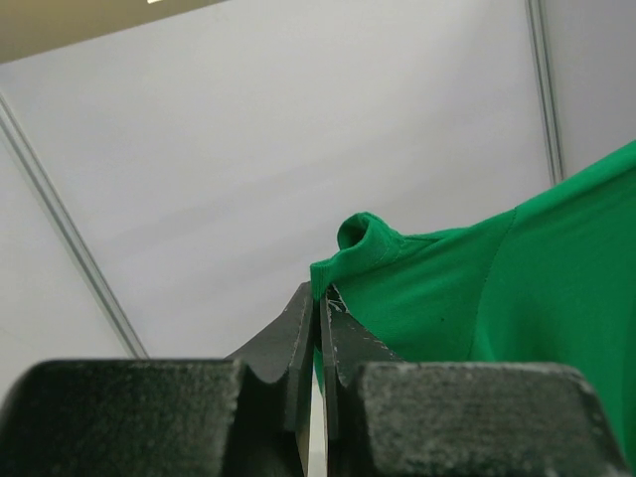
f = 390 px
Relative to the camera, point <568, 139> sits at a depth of 1.05 m.
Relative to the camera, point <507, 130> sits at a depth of 1.04 m.
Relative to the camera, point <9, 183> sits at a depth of 0.74 m.
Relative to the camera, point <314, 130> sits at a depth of 0.89 m.
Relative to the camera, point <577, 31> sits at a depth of 0.91 m.
